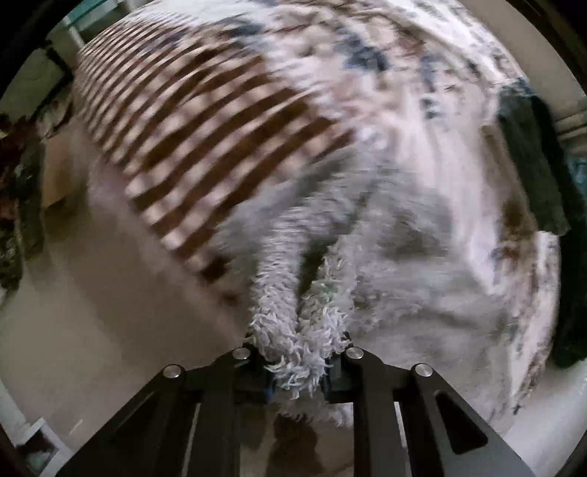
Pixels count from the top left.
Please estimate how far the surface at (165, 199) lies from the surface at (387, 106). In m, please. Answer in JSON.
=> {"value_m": 0.271}
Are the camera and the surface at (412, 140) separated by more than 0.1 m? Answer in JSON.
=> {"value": true}
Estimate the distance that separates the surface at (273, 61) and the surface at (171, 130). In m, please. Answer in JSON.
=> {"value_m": 0.145}
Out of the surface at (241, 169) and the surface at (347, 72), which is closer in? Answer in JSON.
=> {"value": "surface at (241, 169)"}
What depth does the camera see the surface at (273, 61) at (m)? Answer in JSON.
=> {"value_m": 0.209}
